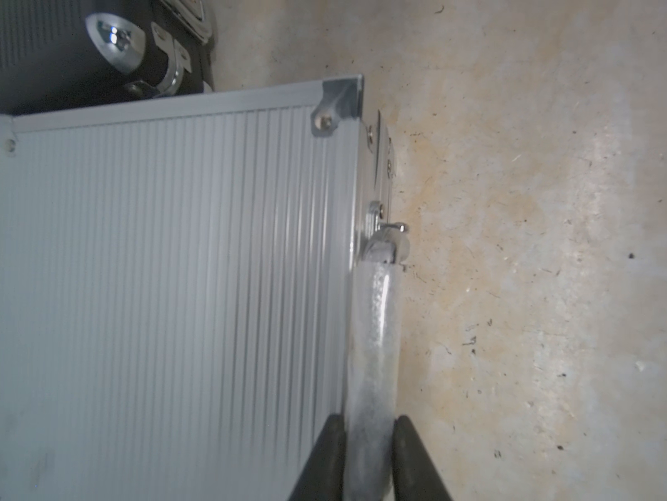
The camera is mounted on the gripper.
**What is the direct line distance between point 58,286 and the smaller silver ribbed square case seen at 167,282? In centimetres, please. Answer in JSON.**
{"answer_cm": 6.0}

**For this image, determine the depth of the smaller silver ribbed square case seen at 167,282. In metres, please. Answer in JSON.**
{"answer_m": 0.120}

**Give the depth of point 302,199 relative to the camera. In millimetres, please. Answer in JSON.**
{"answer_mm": 102}

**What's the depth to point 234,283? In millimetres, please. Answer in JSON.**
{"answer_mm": 109}

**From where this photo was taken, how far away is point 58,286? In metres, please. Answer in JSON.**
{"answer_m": 0.139}

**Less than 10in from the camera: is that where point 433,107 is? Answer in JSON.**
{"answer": true}

